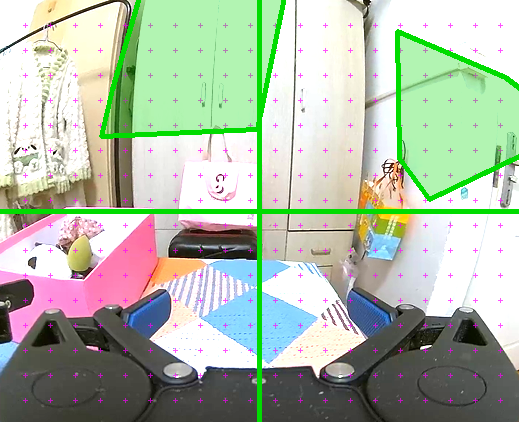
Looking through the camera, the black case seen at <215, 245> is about 1.005 m away.
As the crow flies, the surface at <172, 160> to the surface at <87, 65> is 0.740 m.
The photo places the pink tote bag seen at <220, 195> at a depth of 1.059 m.
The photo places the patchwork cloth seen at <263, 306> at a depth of 0.391 m.
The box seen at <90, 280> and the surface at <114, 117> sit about 1.223 m from each other.
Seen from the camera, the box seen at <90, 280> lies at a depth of 0.222 m.
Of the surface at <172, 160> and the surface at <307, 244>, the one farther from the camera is the surface at <307, 244>.
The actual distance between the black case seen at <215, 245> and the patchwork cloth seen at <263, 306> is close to 0.637 m.
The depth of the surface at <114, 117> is 1.169 m.
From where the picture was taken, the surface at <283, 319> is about 0.356 m away.
